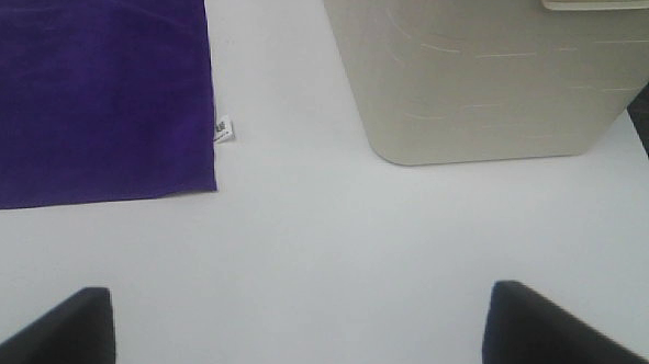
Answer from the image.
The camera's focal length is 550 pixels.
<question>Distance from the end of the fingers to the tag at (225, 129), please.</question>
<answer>36.8 centimeters</answer>
